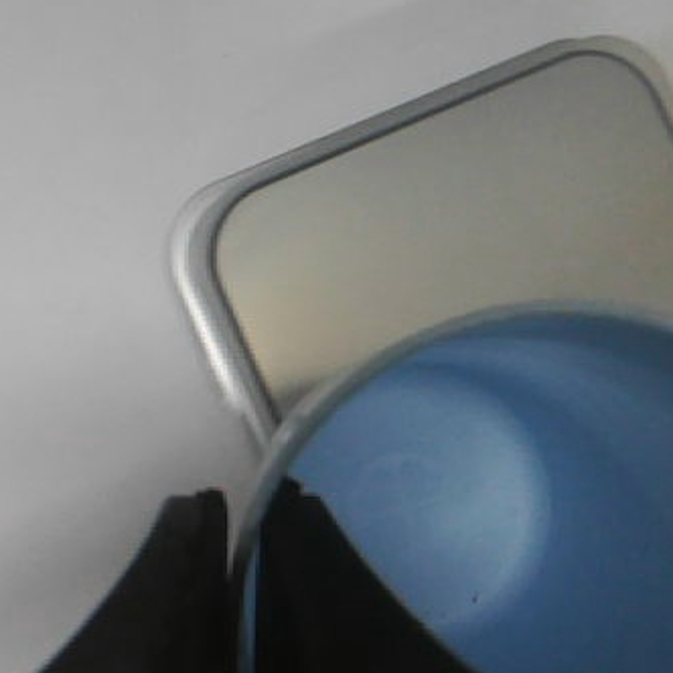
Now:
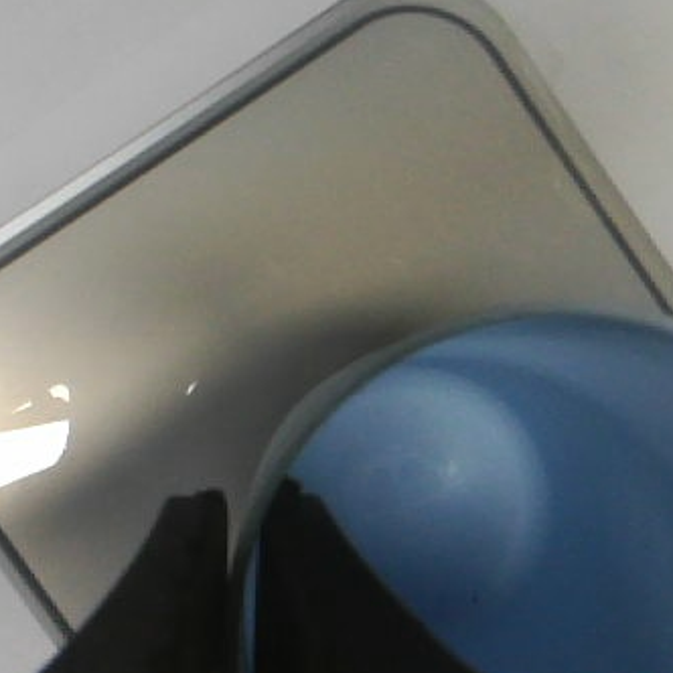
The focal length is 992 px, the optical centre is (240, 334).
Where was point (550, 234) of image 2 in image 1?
out of view
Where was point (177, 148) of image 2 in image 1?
[422, 120]
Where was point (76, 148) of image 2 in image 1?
[323, 121]
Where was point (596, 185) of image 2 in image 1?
out of view
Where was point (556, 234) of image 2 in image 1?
out of view
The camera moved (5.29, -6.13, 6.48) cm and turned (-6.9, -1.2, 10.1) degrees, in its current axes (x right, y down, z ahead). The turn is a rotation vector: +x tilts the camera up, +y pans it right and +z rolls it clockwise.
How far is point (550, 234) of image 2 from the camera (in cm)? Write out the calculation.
Match in image 1: out of view, so can't triangulate
Estimated depth ~ 19.6 cm
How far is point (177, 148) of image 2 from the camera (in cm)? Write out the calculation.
Match in image 1: (422, 120)
Lens distortion: small
Without the rotation = (422, 120) rotated by (6.9, 1.2, -10.1) degrees = (398, -42)
Shift in x = 398 - 177 = 221 px
Pixels from centre = 398 - 240 = 158 px
Depth = (focal length * move right - pixels from centre * move ahead) / shift = (992 * 5.29 - 158 * 6.48) / 221 = (5247.68 - 1023.84) / 221 = 4223.84 / 221 = 19.1 cm
